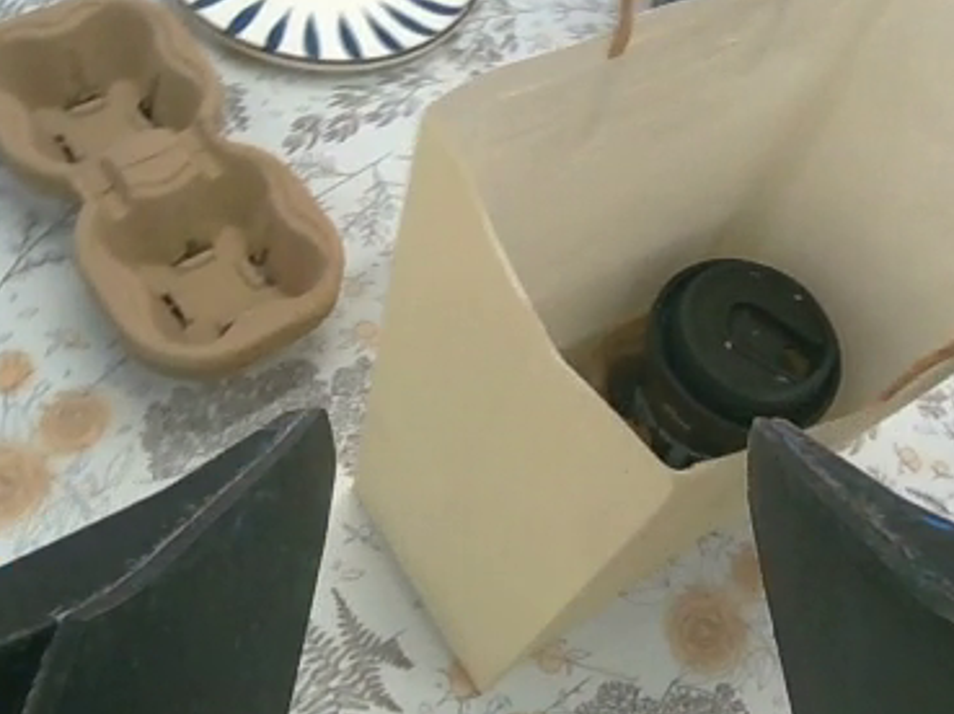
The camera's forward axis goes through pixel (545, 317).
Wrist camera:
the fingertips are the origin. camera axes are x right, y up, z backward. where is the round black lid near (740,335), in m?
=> (0.084, 0.010, -0.284)
